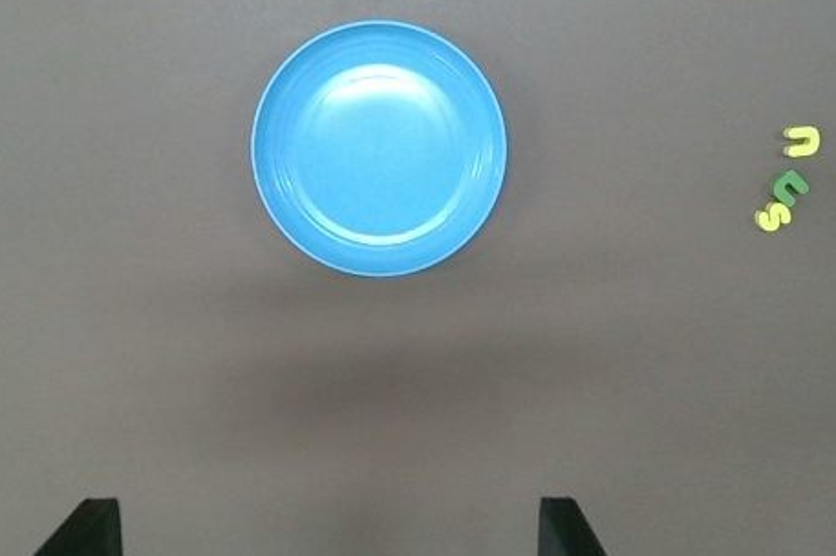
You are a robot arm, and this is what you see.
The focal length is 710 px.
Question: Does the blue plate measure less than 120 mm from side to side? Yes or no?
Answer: No

